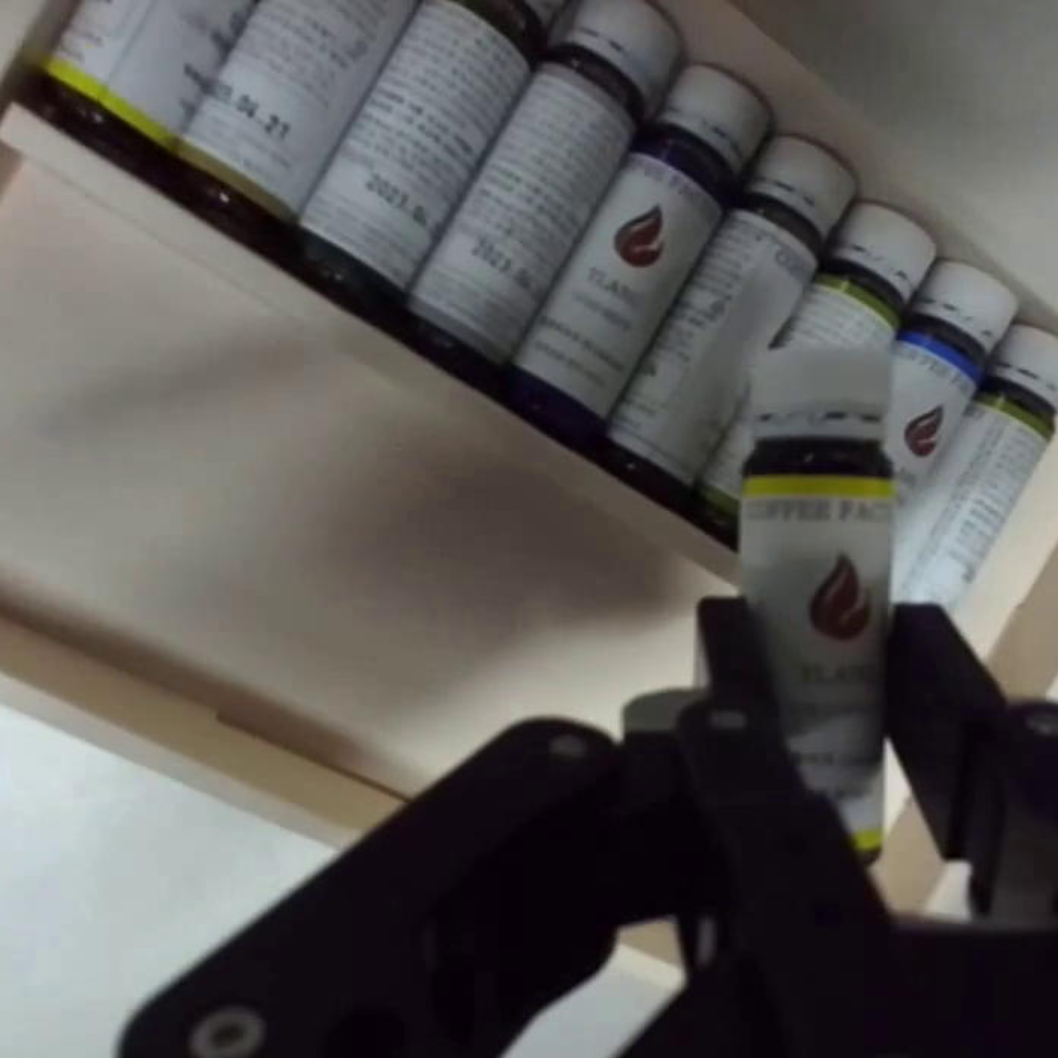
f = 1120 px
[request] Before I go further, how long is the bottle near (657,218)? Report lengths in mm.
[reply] 80 mm
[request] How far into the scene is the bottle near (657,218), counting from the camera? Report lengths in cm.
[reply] 22.1 cm
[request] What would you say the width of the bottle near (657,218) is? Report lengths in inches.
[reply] 0.9 in
